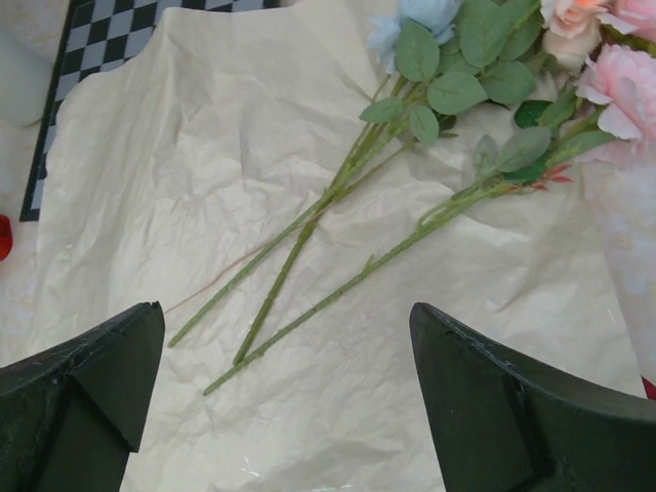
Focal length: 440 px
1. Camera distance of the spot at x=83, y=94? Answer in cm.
49.1cm
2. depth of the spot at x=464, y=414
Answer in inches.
4.1in
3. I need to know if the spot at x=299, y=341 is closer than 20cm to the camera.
Nope
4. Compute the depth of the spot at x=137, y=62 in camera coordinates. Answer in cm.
46.4cm
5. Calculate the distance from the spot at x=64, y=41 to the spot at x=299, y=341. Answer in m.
0.511m
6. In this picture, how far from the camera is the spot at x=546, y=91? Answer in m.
0.346m
